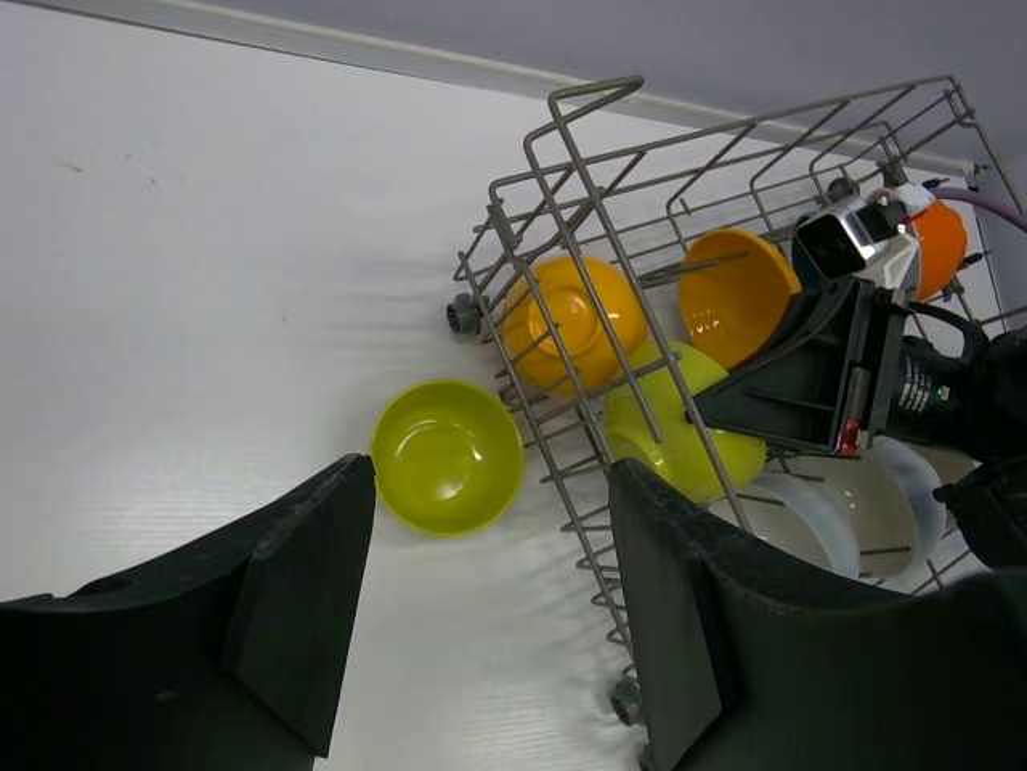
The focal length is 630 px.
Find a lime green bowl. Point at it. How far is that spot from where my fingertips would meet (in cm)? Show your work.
Where the fingertips would meet: pixel (493, 463), depth ≈ 14.9 cm
Lime green bowl: pixel (446, 453), depth ≈ 48.6 cm
Ahead = object depth - fingertip depth = 48.6 - 14.9 = 33.7 cm
Right of the fingertips ≈ -4.9 cm
Down from the fingertips ≈ 2.9 cm
Straight-line distance = √(ahead² + right² + down²) = √(33.7² + (-4.9)² + 2.9²) = 34.2 cm
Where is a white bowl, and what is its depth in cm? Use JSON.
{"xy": [804, 526], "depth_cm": 43.3}
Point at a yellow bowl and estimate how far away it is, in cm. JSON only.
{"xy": [562, 285], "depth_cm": 43.2}
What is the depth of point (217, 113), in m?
0.50
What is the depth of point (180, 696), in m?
0.06
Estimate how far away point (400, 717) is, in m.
0.44
